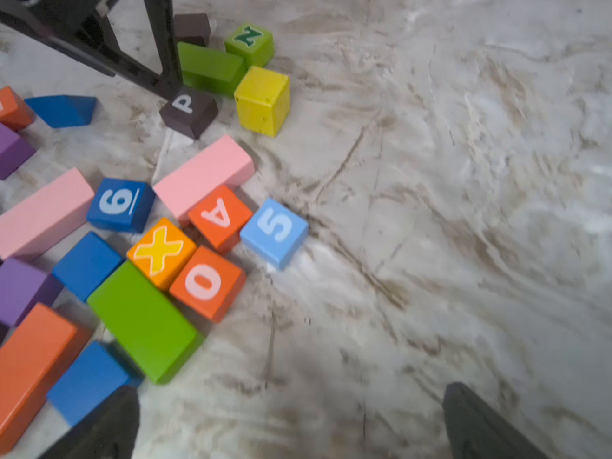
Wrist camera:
Prompt: If your gaze crosses the photo side to side and lands on the long green block at [148, 326] later than the plain yellow cube at [263, 89], which edge is it heading toward, right or left?
(A) left (B) right
Response: (A)

Prompt: After a quarter turn clockwise, is the plain yellow cube at [263, 89] above or below the long green block at [148, 326]?
(A) above (B) below
Response: (B)

